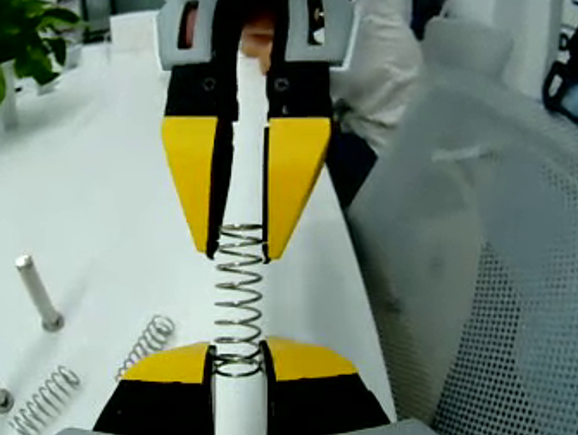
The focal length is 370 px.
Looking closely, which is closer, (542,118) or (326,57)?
(326,57)

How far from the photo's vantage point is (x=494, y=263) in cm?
21.2

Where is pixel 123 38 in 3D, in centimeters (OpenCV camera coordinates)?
(-61.8, -67.6, 117.1)

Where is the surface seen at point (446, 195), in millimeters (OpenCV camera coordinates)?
(119, -13, 258)

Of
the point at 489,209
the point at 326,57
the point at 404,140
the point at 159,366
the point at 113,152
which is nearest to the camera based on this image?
the point at 159,366

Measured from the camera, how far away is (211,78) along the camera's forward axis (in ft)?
0.411

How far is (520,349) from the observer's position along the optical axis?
16.9 cm

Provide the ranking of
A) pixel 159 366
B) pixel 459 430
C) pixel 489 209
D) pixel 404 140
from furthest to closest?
pixel 404 140 → pixel 489 209 → pixel 459 430 → pixel 159 366

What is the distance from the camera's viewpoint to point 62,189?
0.358 m

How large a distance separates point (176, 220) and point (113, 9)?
5.904 meters

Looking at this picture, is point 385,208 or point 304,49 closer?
point 304,49

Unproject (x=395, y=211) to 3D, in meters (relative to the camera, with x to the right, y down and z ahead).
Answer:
(0.089, -0.003, 0.297)

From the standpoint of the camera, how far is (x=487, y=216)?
22.6 centimetres

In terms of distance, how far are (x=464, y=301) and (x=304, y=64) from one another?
0.186 m

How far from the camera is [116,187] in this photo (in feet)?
1.214

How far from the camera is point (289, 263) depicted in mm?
289

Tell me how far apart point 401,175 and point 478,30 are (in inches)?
37.07

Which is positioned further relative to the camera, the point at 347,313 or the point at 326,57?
the point at 347,313

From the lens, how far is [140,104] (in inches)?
24.86

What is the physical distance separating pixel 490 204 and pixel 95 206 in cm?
35.2

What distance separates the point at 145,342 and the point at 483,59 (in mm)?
1124

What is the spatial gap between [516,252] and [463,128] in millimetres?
104

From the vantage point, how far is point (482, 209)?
0.230 m
